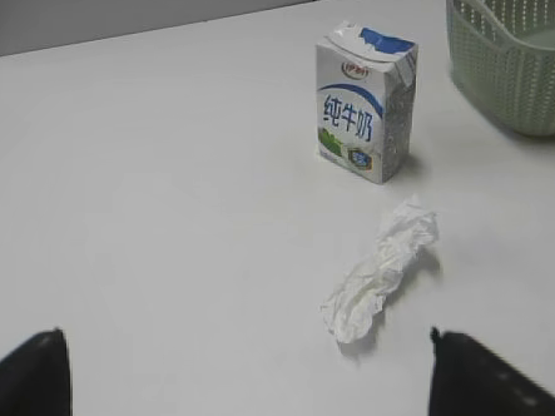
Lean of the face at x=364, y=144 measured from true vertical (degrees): 2
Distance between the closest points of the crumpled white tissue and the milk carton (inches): 1.8
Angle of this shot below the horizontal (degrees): 46
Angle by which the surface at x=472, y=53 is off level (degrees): 85
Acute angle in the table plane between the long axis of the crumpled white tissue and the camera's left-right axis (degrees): 51
